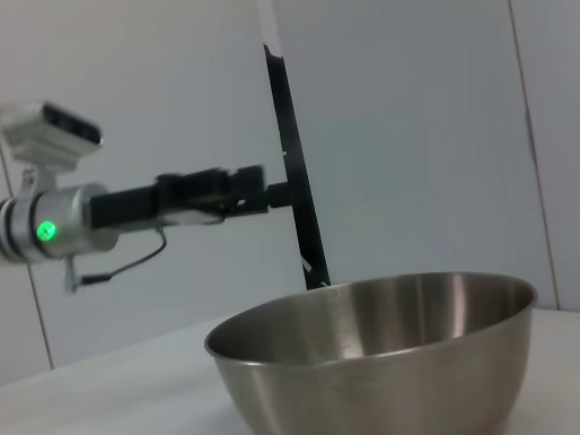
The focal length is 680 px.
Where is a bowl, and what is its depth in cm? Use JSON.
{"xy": [388, 376], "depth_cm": 36.4}
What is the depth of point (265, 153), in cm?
111.0
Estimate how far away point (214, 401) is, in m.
0.63
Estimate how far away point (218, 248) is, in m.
1.05
